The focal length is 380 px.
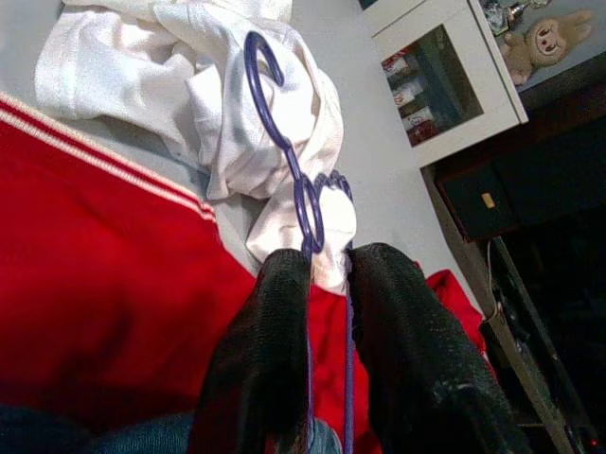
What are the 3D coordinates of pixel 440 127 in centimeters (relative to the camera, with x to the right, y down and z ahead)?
(36.8, -25.1, 101.1)

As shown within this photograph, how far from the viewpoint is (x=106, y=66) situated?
15.0 centimetres

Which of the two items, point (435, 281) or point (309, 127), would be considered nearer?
point (309, 127)

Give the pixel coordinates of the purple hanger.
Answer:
(301, 184)

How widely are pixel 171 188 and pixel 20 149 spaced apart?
0.189ft

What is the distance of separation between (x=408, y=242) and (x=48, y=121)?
0.39m

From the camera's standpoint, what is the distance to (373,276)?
81 millimetres

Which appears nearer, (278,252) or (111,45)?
(278,252)

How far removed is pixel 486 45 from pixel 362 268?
3.260 feet

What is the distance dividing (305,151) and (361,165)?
23.4 centimetres

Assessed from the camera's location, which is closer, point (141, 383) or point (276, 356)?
point (276, 356)

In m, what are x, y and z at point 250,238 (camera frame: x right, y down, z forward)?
(-0.030, 0.010, 0.218)

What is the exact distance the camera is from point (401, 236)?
0.45 m

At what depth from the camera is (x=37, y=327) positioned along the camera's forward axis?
114 mm

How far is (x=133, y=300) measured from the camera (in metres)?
0.14

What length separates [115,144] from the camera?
171 mm

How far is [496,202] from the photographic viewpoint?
106.5cm

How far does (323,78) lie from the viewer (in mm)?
222
